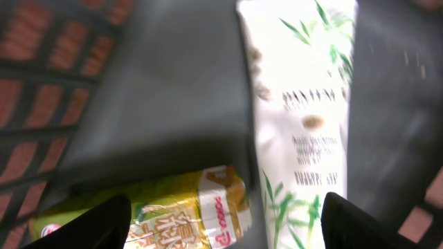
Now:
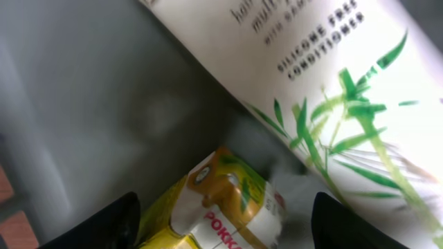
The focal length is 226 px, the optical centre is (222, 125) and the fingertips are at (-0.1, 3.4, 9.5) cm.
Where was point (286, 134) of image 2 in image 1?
[273, 200]
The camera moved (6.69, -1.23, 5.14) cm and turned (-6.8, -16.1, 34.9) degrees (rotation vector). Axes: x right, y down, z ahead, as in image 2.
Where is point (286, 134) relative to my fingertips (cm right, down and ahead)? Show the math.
Same point in image 1: (273, 200)
Lens distortion: small
Without the rotation = (273, 200) rotated by (6.8, 16.1, -34.9) degrees = (372, 114)
Parallax in x = 372 - 286 = 86 px
Pixels from centre = 372 - 222 = 150 px
Depth = (focal length × move right - pixels from centre × move ahead) / parallax = (226 × 6.69 - 150 × 5.14) / 86 = (1511.94 - 771) / 86 = 740.94 / 86 = 8.6 cm
Right of the camera = (x - centre x) × depth / focal length = (286 - 222) × 8.6 / 226 = 2.4 cm
Down from the camera = (y - centre y) × depth / focal length = (134 - 125) × 8.6 / 226 = 0.3 cm
From the fingertips = (right, down, depth) - fingertips = (2.4, 0.3, 8.6) - (-0.1, 3.4, 9.5) = (2.5, -3.1, -0.9) cm
Between the fingers? no
